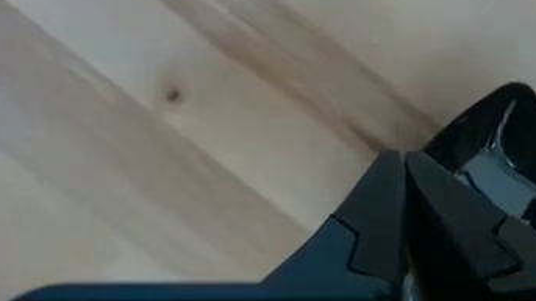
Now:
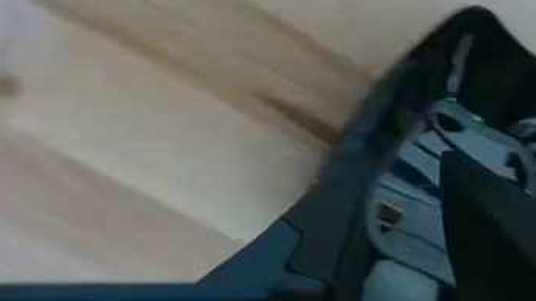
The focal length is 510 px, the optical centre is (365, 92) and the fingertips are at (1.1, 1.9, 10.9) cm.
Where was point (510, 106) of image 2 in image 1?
out of view
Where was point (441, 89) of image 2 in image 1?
[486, 139]
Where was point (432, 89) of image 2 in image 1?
[479, 138]
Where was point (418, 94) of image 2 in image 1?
[468, 141]
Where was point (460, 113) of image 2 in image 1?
[499, 158]
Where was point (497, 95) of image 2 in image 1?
[528, 149]
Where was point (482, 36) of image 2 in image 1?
[520, 103]
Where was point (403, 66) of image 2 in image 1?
[461, 119]
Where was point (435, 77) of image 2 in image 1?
[482, 129]
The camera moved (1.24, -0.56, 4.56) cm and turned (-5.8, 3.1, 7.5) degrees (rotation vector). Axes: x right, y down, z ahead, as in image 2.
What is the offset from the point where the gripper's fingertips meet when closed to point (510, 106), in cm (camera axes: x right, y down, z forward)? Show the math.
Match in image 1: out of view, so can't triangulate
Depth by eye ≈ 11.9 cm
Right of the camera = (x - centre x) · depth / focal length = (510 - 365) · 11.9 / 510 = 3.4 cm
Down from the camera = (y - centre y) · depth / focal length = (106 - 92) · 11.9 / 510 = 0.3 cm
Offset = (right, down, depth) - fingertips = (3.4, 0.3, 11.9) - (1.1, 1.9, 10.9) = (2.3, -1.6, 1.0) cm
Between the fingers? maybe
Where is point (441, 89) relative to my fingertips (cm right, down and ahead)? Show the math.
Match in image 1: (486, 139)
Lens distortion: small
Corrected for the turn = (486, 139) rotated by (5.8, -3.1, -7.5) degrees = (459, 73)
Parallax in x = 459 - 441 = 18 px
Pixels from centre = 459 - 365 = 94 px
Depth = (focal length · move right - pixels from centre · move ahead) / parallax = (510 · 1.24 - 94 · 4.56) / 18 = (632.4 - 428.64) / 18 = 203.76 / 18 = 11.3 cm
Right of the camera = (x - centre x) · depth / focal length = (441 - 365) · 11.3 / 510 = 1.7 cm
Down from the camera = (y - centre y) · depth / focal length = (89 - 92) · 11.3 / 510 = -0.1 cm
Offset = (right, down, depth) - fingertips = (1.7, -0.1, 11.3) - (1.1, 1.9, 10.9) = (0.6, -2.0, 0.4) cm
Between the fingers? maybe
